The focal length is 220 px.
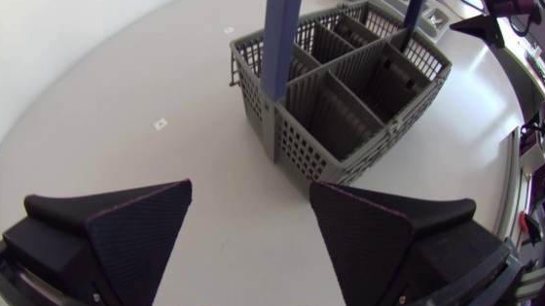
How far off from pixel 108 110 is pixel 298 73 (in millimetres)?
318

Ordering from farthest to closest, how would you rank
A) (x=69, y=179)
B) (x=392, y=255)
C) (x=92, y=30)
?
(x=92, y=30) > (x=69, y=179) > (x=392, y=255)

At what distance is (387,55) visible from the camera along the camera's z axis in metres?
0.21

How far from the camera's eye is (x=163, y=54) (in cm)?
35.2

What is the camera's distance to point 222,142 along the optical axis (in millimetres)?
273

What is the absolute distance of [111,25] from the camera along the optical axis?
383 millimetres

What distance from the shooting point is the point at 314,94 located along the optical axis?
205 millimetres

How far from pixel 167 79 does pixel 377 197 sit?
1.173 feet

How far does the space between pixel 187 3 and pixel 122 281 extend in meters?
0.61

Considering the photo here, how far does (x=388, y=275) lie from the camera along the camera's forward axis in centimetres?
5.1

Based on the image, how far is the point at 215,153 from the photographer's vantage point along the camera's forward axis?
0.27 m

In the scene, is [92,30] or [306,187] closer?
[306,187]

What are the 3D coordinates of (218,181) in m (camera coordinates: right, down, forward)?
(-0.063, 0.034, 0.252)

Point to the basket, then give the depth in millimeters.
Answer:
(346, 106), 192 millimeters

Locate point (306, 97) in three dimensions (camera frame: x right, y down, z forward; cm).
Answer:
(3.2, -5.2, 20.2)

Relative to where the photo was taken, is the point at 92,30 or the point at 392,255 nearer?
the point at 392,255

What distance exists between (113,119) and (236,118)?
211mm

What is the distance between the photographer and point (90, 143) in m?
0.27
